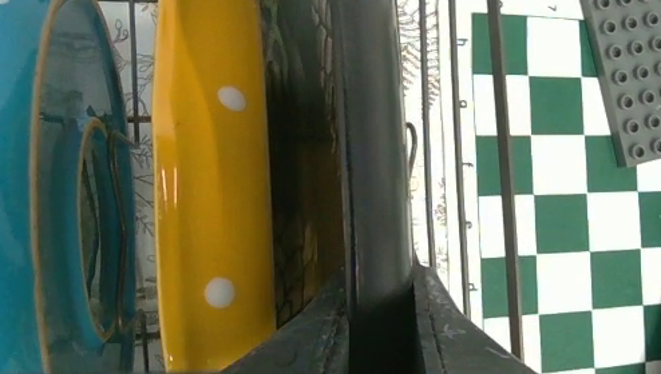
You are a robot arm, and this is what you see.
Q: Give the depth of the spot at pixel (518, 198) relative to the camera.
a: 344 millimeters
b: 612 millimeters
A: a
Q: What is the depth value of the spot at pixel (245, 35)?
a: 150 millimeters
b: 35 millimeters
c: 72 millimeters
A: a
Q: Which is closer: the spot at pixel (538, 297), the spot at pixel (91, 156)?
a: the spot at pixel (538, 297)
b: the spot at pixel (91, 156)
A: b
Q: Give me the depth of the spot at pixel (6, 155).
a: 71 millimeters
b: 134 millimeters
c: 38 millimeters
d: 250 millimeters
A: b
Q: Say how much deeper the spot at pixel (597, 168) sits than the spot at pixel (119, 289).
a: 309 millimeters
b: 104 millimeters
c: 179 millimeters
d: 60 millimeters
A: b
